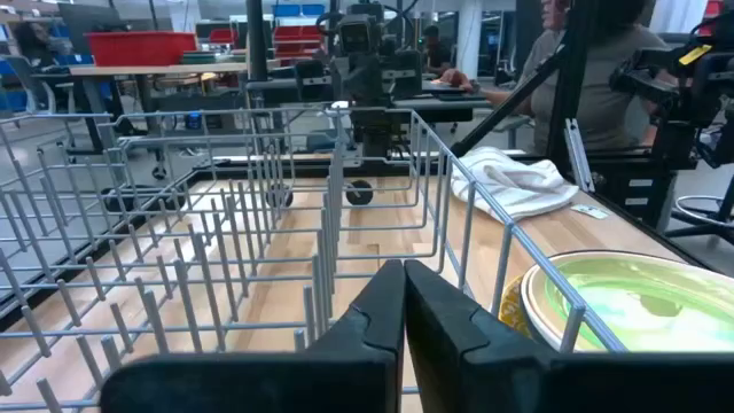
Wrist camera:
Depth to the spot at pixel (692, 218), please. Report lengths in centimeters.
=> 203.2
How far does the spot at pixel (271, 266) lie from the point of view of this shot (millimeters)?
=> 410
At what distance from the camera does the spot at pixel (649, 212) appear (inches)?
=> 30.2
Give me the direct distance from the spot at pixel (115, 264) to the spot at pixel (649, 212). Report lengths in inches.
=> 37.0
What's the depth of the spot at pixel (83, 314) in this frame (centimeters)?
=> 32.8
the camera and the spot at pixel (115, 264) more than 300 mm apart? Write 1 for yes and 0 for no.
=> 1
